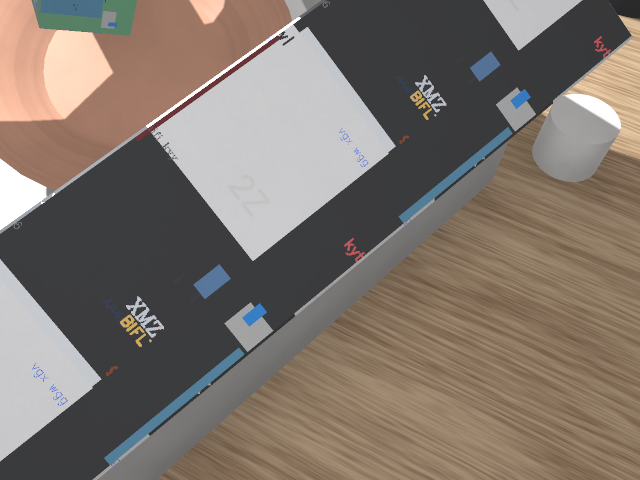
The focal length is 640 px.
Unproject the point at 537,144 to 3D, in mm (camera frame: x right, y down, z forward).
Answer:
(137, -60, 403)

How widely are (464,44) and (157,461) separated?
21.1 centimetres

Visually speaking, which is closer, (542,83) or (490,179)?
(542,83)

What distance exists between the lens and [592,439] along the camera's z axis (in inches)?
12.14

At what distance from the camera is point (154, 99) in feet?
1.215

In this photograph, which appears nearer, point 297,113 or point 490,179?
point 297,113

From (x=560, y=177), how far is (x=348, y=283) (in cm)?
17.0

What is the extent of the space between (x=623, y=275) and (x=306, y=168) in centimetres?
27.6

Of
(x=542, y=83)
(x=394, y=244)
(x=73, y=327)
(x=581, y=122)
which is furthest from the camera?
(x=581, y=122)

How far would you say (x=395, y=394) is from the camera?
0.316 m

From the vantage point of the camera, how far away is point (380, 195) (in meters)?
0.156

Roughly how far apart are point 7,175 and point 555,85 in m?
0.323

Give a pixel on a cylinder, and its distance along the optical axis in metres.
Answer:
(575, 137), 0.374 metres

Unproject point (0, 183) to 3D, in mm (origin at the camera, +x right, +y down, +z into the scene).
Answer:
(-186, -33, 374)

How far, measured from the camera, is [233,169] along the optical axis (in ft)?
0.488

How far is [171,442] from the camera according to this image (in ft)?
0.894

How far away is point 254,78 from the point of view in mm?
150

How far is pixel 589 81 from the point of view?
453mm
